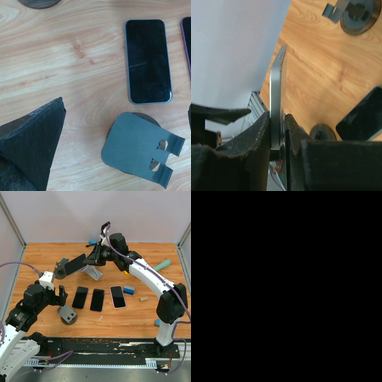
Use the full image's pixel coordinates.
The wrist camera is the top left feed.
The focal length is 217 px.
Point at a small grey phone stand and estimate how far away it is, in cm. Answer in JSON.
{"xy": [137, 147], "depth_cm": 27.1}
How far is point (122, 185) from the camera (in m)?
0.33
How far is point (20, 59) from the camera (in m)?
0.35
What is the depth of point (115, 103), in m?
0.35
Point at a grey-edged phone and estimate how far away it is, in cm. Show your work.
Pixel: (147, 60)
Opposite edges: (145, 19), (150, 103)
Size in pixels = √((150 − 145)² + (103 − 19)²) = 84 px
True size ≈ 14.5 cm
Distance from the camera = focal length × true size ÷ size in pixels = 217 × 14.5 ÷ 84 = 37.5 cm
